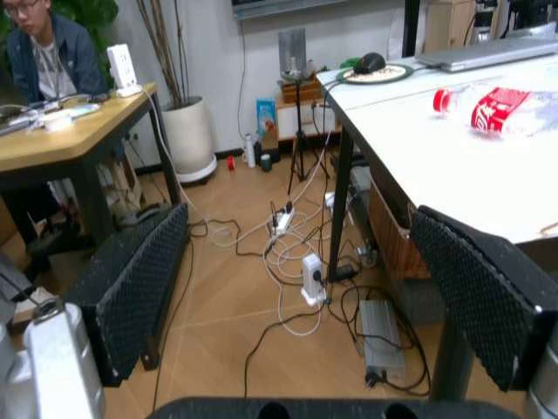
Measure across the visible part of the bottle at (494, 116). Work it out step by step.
Real size ≈ 6.6 cm
Edges: (492, 133), (498, 87)
Apparent size = √((498 - 492)² + (133 - 87)²) = 46 px
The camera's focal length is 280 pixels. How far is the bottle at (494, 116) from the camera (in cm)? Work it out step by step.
Distance = focal length · real size / apparent size = 280 · 6.6 / 46 = 40.2 cm
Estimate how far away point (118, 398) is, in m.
1.10
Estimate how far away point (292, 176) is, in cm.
214.6
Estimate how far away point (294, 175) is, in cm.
229.5
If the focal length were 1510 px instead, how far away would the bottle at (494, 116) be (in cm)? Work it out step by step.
Distance = focal length · real size / apparent size = 1510 · 6.6 / 46 = 216.7 cm
